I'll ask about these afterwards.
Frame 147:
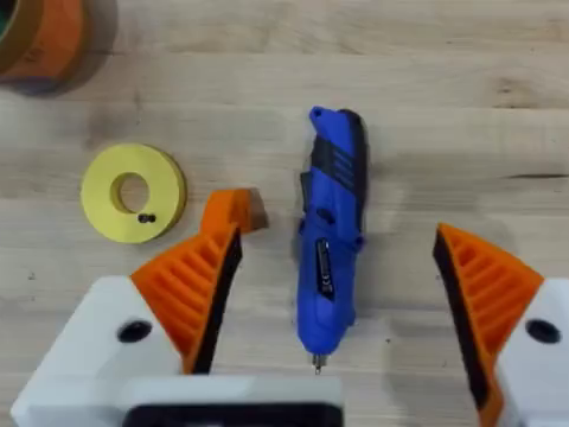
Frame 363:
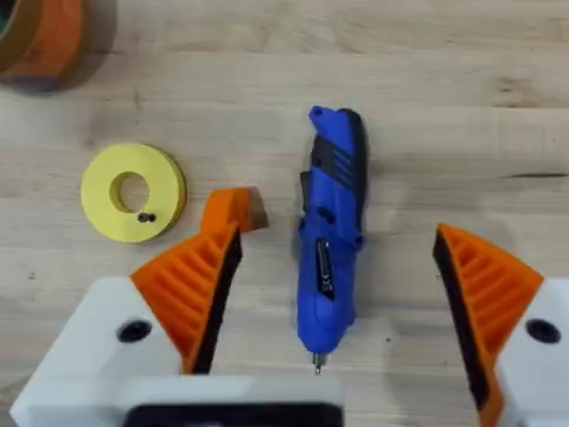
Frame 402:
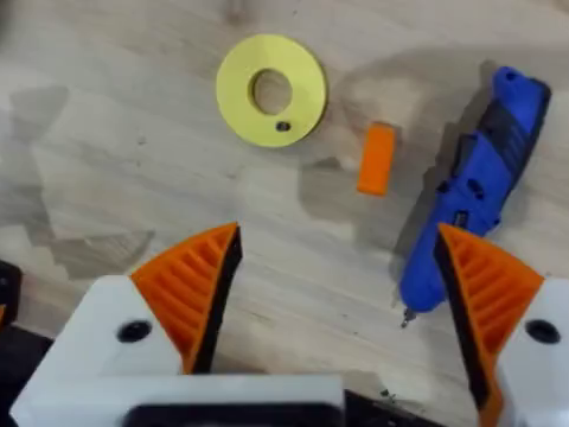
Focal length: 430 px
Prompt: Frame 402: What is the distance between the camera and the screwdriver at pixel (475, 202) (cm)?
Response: 31.5 centimeters.

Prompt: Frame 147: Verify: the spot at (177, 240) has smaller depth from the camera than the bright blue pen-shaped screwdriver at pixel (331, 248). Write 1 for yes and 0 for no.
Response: 0

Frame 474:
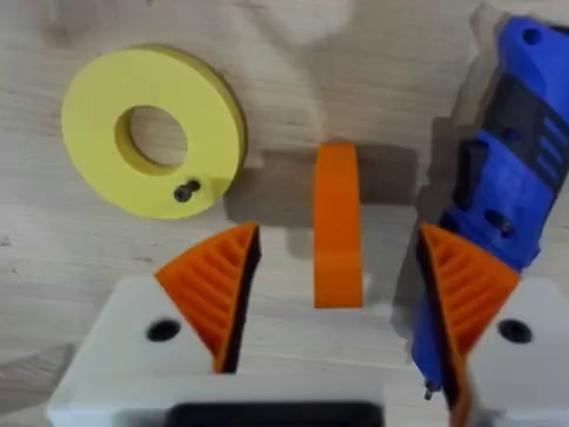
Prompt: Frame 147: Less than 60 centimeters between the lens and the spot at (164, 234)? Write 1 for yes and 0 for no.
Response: 1

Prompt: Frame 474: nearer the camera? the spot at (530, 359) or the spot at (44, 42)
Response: The closer one is the spot at (530, 359).

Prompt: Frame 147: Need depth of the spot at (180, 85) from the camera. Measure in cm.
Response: Its depth is about 40.0 centimeters.

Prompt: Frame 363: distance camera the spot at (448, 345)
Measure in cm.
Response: Depth: 37.5 centimeters.

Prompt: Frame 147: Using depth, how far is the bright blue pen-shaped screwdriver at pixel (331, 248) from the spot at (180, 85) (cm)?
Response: 20.1 centimeters or so.

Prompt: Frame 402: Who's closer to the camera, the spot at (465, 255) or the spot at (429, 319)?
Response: Should be the spot at (465, 255).

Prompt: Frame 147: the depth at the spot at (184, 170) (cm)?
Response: 40.3 centimeters or so.

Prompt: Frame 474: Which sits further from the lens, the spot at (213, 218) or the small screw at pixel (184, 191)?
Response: Farther: the spot at (213, 218)

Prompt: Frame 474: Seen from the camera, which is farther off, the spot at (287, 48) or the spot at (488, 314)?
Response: That's the spot at (287, 48).

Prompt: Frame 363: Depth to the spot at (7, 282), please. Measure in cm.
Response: Around 43.3 centimeters.

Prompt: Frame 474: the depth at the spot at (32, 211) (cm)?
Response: That's 26.9 centimeters.

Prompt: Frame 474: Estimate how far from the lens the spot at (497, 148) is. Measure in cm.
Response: 19.0 centimeters, roughly.

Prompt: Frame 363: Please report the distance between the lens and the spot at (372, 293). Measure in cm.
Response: About 38.3 centimeters from the camera.

